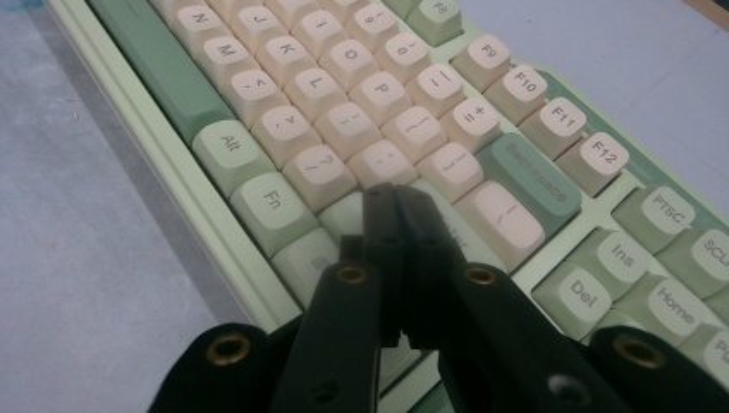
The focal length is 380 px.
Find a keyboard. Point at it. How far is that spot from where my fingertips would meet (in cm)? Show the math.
Where the fingertips would meet: at (393, 228), depth ~ 11.2 cm
Keyboard: at (361, 110), depth ~ 12.8 cm
Ahead = object depth - fingertip depth = 12.8 - 11.2 = 1.6 cm
Right of the fingertips ~ -0.9 cm
Down from the fingertips ~ -3.9 cm
Distance = sqrt(ahead**2 + right**2 + down**2) = sqrt(1.6**2 + (-0.9)**2 + (-3.9)**2) = 4.3 cm
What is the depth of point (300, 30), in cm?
14.3
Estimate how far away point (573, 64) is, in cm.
21.9
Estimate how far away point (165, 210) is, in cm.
13.0
